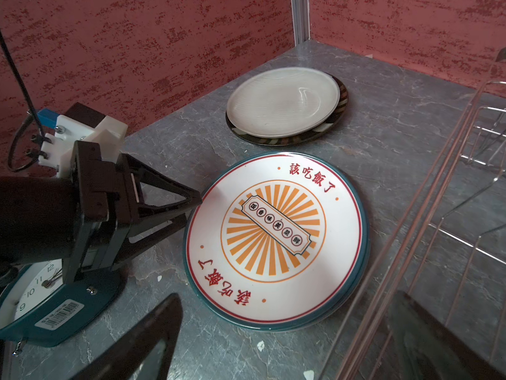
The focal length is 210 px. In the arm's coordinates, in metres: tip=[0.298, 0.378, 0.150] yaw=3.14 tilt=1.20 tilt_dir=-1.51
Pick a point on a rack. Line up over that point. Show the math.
Rack: pixel (475, 184)
Spot straight below the gripper: (305, 347)
Error right in the picture ~ 0.224 m
Error up in the picture ~ 0.148 m
Picture right, in the arm's axes = (cos(yaw), sin(yaw)) = (cos(3.14), sin(3.14)) = (-1.000, 0.002)
Picture up, in the arm's axes = (-sin(yaw), cos(yaw)) = (-0.002, -1.000)
Move = error right * picture right + error up * picture up = 0.224 * (-1.000, 0.002) + 0.148 * (-0.002, -1.000) = (-0.224, -0.148) m
Target = tip + move = (0.298, 0.378) + (-0.224, -0.148) = (0.074, 0.230) m
Distance to move = sqrt((-0.224)**2 + (-0.148)**2) = 0.268 m
Lined up before the move (within 0.02 m)? 0.268 >= 0.02, so no
